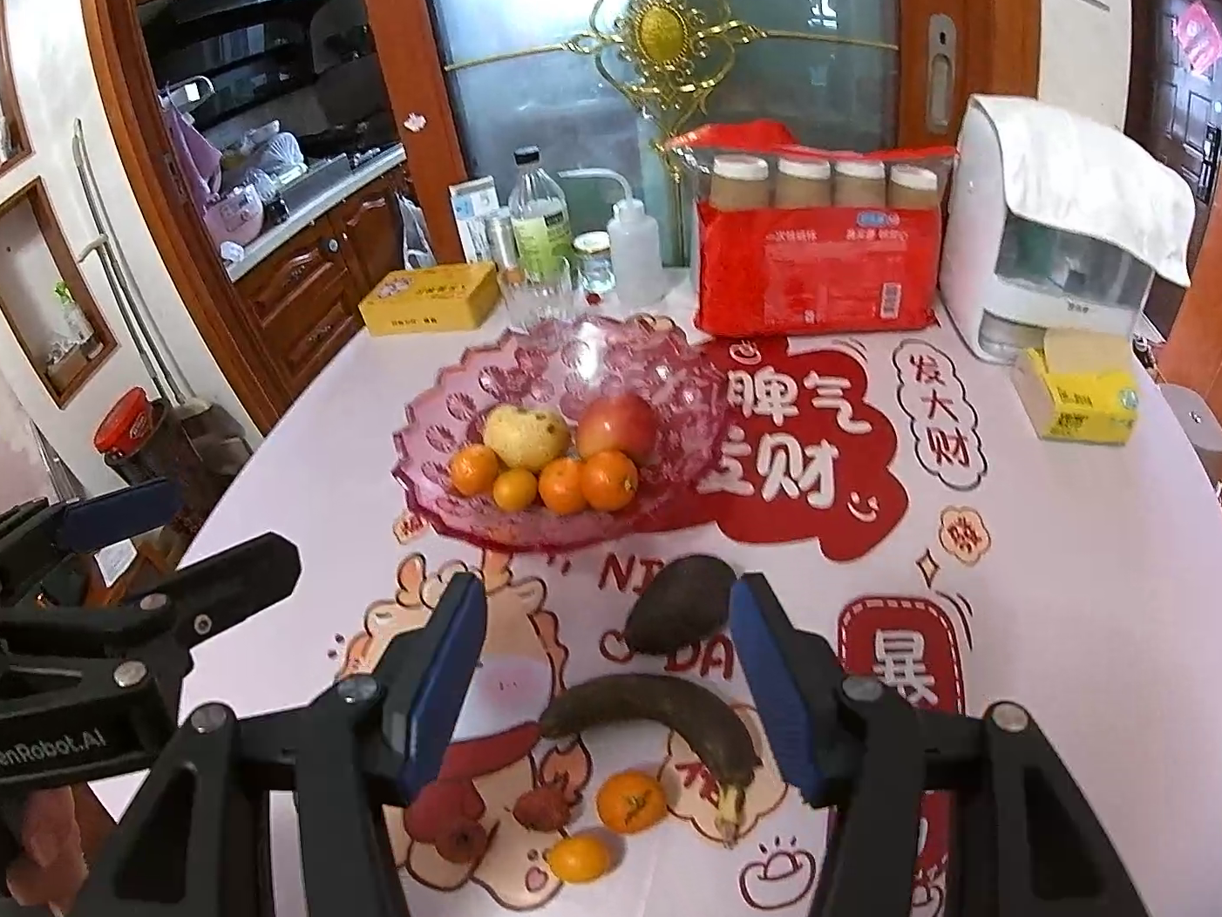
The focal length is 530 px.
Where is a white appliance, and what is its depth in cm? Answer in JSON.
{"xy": [1042, 237], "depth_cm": 37.1}
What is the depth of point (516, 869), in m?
0.241
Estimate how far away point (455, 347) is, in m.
0.638
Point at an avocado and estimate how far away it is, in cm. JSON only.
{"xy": [681, 603], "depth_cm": 31.4}
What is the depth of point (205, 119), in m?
1.219
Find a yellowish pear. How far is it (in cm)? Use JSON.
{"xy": [528, 438], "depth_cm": 42.1}
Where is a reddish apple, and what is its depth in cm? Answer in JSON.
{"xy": [617, 426], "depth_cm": 41.3}
